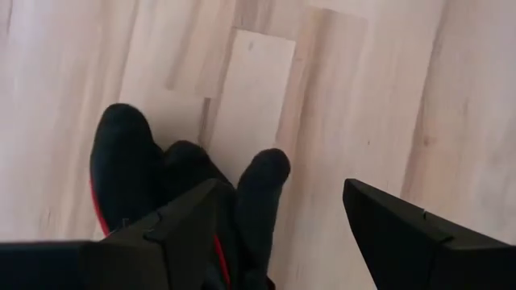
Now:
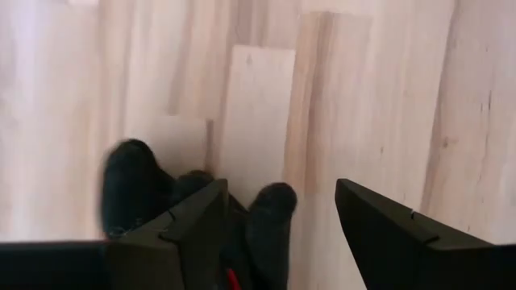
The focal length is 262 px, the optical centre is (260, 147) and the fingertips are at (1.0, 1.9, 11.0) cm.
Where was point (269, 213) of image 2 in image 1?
[263, 175]
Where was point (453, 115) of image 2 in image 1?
[434, 116]
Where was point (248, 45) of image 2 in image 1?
[252, 31]
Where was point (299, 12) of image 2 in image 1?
[302, 6]
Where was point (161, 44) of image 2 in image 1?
[167, 22]
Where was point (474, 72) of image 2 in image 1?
[454, 80]
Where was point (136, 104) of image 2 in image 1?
[134, 77]
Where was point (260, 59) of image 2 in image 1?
[261, 45]
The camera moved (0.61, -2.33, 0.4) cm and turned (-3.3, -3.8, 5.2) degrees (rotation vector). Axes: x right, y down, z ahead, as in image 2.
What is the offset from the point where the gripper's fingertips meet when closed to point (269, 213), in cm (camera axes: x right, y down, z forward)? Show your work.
In image 1: (263, 175)
Lens distortion: small
Corrected for the turn = (263, 175) rotated by (3.3, 3.8, -5.2) degrees = (282, 159)
Shift in y = 159 − 213 = -54 px
Pixels from centre = 159 − 147 = 12 px
Depth = (focal length × move down − pixels from centre × move ahead) ÷ shift = (262 × (-2.33) − 12 × 0.4) ÷ (-54) = (-610.46 − 4.8) ÷ (-54) = -615.26 ÷ (-54) = 11.4 cm
Right of the camera = (x − centre x) × depth ÷ focal length = (269 − 260) × 11.4 ÷ 262 = 0.4 cm
Down from the camera = (y − centre y) × depth ÷ focal length = (213 − 147) × 11.4 ÷ 262 = 2.9 cm
From the fingertips = (right, down, depth) − fingertips = (0.4, 2.9, 11.4) − (1.0, 1.9, 11.0) = (-0.6, 1.0, 0.4) cm
Is that point where the fingertips would close? maybe
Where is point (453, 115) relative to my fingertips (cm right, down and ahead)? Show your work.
In image 1: (434, 116)
Lens distortion: small
Corrected for the turn = (434, 116) rotated by (3.3, 3.8, -5.2) degrees = (458, 81)
Shift in y = 81 − 115 = -34 px
Pixels from centre = 81 − 147 = -66 px
Depth = (focal length × move down − pixels from centre × move ahead) ÷ shift = (262 × (-2.33) − (-66) × 0.4) ÷ (-34) = (-610.46 − (-26.4)) ÷ (-34) = -584.06 ÷ (-34) = 17.2 cm
Right of the camera ≈ 12.9 cm
Down from the camera ≈ -2.1 cm
From the fingertips = (right, down, depth) − fingertips = (12.9, -2.1, 17.2) − (1.0, 1.9, 11.0) = (11.9, -4.0, 6.2) cm
Is that point where the fingertips would close? no
